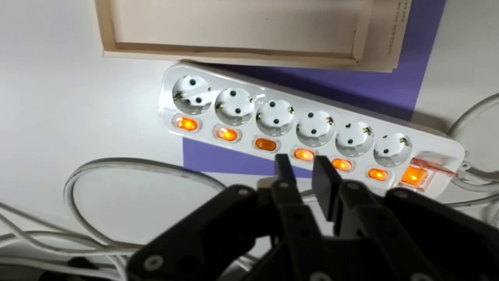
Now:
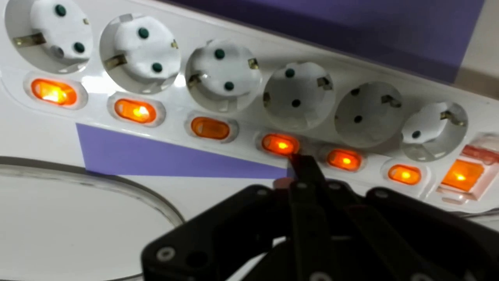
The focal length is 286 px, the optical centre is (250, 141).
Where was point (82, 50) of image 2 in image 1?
[200, 101]
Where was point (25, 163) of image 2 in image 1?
[149, 162]
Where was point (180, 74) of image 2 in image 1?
[253, 115]
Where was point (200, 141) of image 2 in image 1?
[259, 152]
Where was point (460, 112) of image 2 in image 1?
[408, 139]
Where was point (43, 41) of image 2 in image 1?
[181, 96]
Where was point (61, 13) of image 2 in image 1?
[192, 83]
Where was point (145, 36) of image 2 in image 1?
[234, 95]
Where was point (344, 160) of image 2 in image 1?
[341, 164]
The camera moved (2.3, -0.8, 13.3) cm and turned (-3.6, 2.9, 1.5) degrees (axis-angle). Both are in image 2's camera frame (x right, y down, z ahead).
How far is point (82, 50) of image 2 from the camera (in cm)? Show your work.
Same point in image 1: (200, 101)
Lens distortion: small
Corrected for the turn = (200, 101) rotated by (3.6, -2.9, -1.5) degrees = (183, 84)
Disparity in x = 183 - 82 = 101 px
Pixels from centre = 183 - 250 = -67 px
Depth = (focal length · move right - pixels from centre · move ahead) / disparity = (286 · 2.3 - (-67) · 13.3) / 101 = (657.8 - (-891.1)) / 101 = 1548.9 / 101 = 15.3 cm
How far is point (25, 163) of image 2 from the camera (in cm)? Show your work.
Same point in image 1: (149, 162)
Lens distortion: small
Corrected for the turn = (149, 162) rotated by (3.6, -2.9, -1.5) degrees = (133, 147)
Disparity in x = 133 - 25 = 108 px
Pixels from centre = 133 - 250 = -117 px
Depth = (focal length · move right - pixels from centre · move ahead) / disparity = (286 · 2.3 - (-117) · 13.3) / 108 = (657.8 - (-1556.1)) / 108 = 2213.9 / 108 = 20.5 cm
